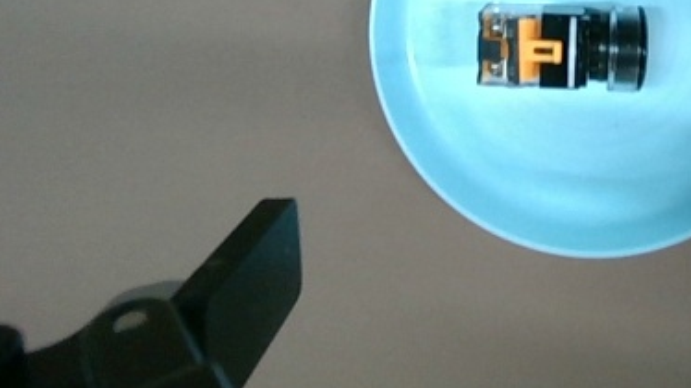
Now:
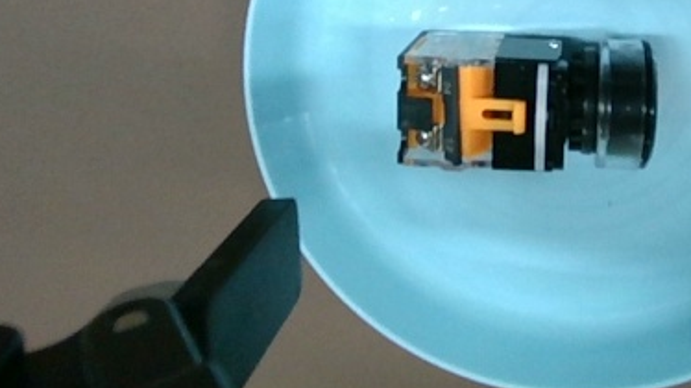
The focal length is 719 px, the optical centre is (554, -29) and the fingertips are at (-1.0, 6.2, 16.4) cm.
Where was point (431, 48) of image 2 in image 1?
[499, 9]
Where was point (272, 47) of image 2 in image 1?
[388, 12]
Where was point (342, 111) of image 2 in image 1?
[434, 57]
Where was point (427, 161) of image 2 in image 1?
[496, 83]
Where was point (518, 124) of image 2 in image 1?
[557, 57]
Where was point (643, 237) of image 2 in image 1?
[638, 148]
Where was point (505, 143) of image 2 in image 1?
[548, 70]
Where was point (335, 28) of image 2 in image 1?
[428, 2]
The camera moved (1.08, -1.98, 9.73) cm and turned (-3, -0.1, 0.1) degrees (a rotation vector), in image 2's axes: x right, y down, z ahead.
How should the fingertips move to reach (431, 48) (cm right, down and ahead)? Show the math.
Match in image 1: (499, 9)
Lens distortion: small
Corrected for the turn = (499, 9) rotated by (3, 0.1, -0.1) degrees = (500, -29)
Shift in y = -29 - 48 = -77 px
Pixels from centre = -29 - (-29) = 0 px
Depth = (focal length * move down - pixels from centre * move ahead) / shift = (719 * (-1.98) - 0 * 9.73) / (-77) = (-1423.62 - 0) / (-77) = -1423.62 / (-77) = 18.5 cm
Right of the camera = (x - centre x) * depth / focal length = (431 - 554) * 18.5 / 719 = -3.2 cm
Down from the camera = (y - centre y) * depth / focal length = (48 - (-29)) * 18.5 / 719 = 2.0 cm
From the fingertips = (right, down, depth) - fingertips = (-3.2, 2.0, 18.5) - (-1.0, 6.2, 16.4) = (-2.2, -4.2, 2.1) cm
Would the fingertips close on that exact spot? no
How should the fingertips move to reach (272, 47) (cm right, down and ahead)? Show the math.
Match in image 1: (388, 12)
Lens distortion: small
Corrected for the turn = (388, 12) rotated by (3, 0.1, -0.1) degrees = (390, -25)
Shift in x = 390 - 272 = 118 px
Pixels from centre = 390 - 554 = -164 px
Depth = (focal length * move right - pixels from centre * move ahead) / shift = (719 * 1.08 - (-164) * 9.73) / 118 = (776.52 - (-1595.72)) / 118 = 2372.24 / 118 = 20.1 cm
Right of the camera = (x - centre x) * depth / focal length = (272 - 554) * 20.1 / 719 = -7.9 cm
Down from the camera = (y - centre y) * depth / focal length = (47 - (-29)) * 20.1 / 719 = 2.1 cm
From the fingertips = (right, down, depth) - fingertips = (-7.9, 2.1, 20.1) - (-1.0, 6.2, 16.4) = (-6.9, -4.1, 3.7) cm
Would the fingertips close on that exact spot? no
